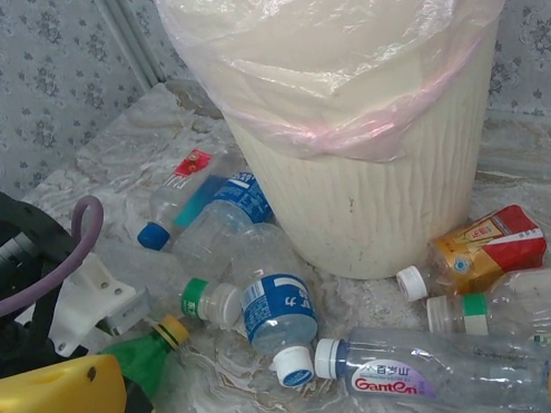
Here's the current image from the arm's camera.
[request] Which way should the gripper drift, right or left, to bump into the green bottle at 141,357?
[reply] Left.
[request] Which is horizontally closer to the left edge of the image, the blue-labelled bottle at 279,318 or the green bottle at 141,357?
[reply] The green bottle.
